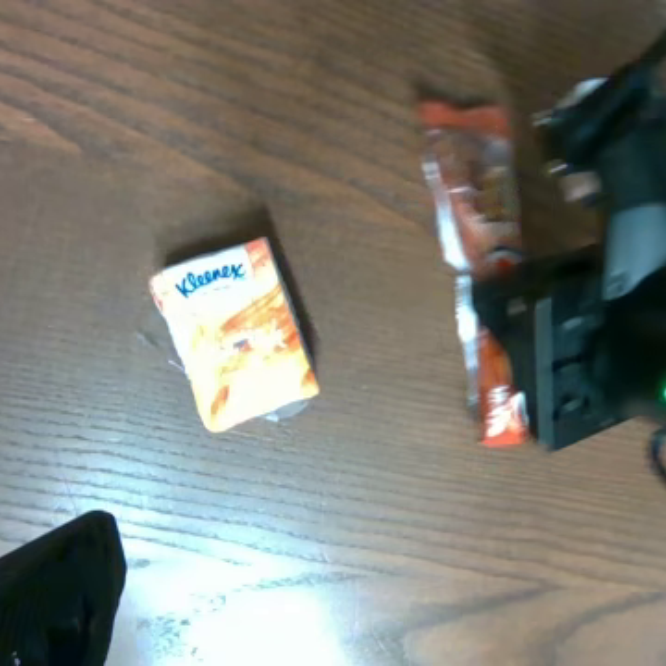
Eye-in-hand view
Find: distance between gripper tips and the packet at (221,296). Answer: 18.6 centimeters, roughly.
